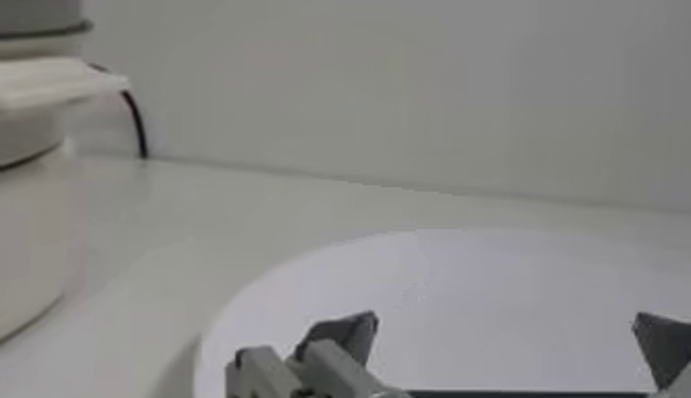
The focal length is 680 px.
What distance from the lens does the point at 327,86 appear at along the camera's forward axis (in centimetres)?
65.2

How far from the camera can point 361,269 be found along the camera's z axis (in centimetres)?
41.4

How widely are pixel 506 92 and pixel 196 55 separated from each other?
293 mm

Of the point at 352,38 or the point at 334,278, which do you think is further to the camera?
the point at 352,38

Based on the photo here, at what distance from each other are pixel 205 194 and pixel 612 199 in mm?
375

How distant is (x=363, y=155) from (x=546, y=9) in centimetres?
22.0

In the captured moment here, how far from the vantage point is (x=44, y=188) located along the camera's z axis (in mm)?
378

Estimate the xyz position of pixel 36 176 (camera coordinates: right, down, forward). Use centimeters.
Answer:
(-15.0, -1.2, 37.1)

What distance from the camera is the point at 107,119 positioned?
71.1 cm

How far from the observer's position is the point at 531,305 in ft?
1.382

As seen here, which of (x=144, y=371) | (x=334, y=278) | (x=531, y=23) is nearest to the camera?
(x=144, y=371)

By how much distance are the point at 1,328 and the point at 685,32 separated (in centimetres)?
55.4

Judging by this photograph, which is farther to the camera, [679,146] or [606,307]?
[679,146]

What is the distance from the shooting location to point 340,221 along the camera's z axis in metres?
0.567

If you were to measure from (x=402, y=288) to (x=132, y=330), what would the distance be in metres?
0.149

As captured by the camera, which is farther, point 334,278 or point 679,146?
point 679,146

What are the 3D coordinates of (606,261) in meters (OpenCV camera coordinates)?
(0.172, 0.042, 0.430)

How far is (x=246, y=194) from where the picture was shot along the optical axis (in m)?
0.623

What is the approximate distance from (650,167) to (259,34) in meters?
0.390

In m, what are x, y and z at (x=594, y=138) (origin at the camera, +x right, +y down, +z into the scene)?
(0.235, -0.057, 0.615)

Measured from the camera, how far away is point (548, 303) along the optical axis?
1.381ft

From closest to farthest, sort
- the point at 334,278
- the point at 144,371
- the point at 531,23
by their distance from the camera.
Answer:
1. the point at 144,371
2. the point at 334,278
3. the point at 531,23

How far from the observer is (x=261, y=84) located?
665 mm
